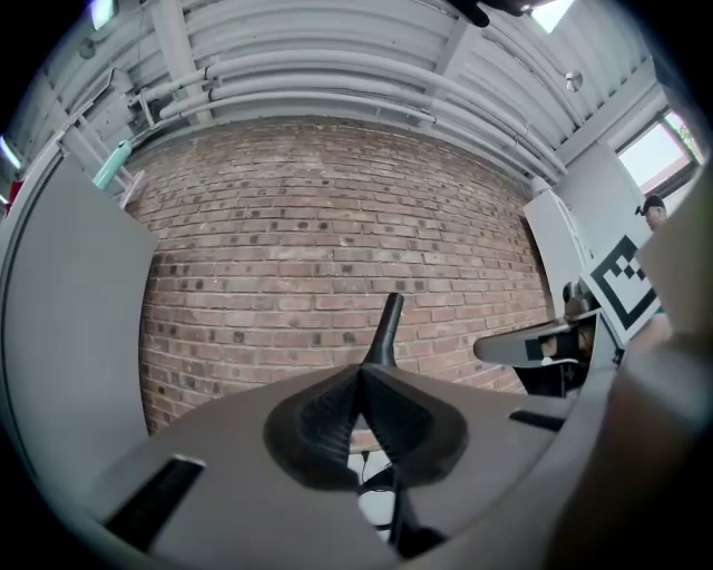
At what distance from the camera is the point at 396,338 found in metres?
0.548

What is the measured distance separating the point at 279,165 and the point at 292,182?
0.491 ft

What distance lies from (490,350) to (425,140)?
1433 millimetres

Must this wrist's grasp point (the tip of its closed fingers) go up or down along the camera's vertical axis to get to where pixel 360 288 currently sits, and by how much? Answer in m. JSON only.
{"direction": "up", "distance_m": 0.039}

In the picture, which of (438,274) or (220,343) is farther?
(438,274)

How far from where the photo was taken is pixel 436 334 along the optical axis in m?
0.578

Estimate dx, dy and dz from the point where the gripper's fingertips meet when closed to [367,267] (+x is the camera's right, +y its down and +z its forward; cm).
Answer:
(2.7, -11.4, 48.9)

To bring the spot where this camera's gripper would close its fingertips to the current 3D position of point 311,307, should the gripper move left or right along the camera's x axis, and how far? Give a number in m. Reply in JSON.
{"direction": "left", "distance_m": 0.155}

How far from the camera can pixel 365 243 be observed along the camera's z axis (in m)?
0.625

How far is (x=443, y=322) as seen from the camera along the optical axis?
59.6 centimetres

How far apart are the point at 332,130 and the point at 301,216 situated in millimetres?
705

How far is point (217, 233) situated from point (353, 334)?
2.101ft

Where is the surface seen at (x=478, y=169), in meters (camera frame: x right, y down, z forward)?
(0.953, -0.906, 1.002)

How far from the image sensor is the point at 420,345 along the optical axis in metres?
0.557

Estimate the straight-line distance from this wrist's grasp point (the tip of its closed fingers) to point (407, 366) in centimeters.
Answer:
50.3

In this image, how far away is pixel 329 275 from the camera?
56.7 cm

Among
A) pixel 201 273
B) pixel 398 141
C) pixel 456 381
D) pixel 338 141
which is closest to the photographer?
pixel 201 273

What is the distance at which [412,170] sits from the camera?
2.649ft

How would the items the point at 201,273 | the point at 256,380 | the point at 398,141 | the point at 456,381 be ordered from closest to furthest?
the point at 256,380, the point at 201,273, the point at 456,381, the point at 398,141

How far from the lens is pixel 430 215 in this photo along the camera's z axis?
28.75 inches

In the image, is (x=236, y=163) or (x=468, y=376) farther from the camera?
(x=236, y=163)

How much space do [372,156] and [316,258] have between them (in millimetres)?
682

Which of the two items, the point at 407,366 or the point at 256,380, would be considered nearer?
the point at 256,380

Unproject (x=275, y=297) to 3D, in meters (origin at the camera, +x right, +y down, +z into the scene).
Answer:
(-0.264, 0.043, 0.514)

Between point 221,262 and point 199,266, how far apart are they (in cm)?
9.4

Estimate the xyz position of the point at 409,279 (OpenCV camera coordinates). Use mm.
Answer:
(196, -17, 617)

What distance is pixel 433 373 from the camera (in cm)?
53.7
